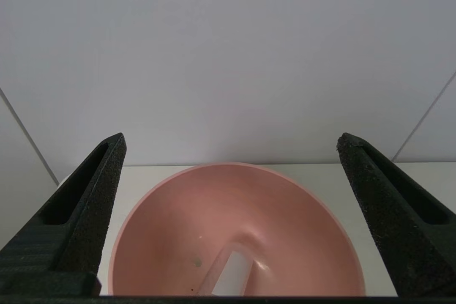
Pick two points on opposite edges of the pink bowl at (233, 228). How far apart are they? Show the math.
Actual size ≈ 14.5 cm
Edge pixels: (121, 229), (343, 229)
Size in pixels = 343 - 121 = 222 px
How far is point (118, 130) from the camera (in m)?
0.273
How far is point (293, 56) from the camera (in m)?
0.223
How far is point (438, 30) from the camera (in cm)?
21.4
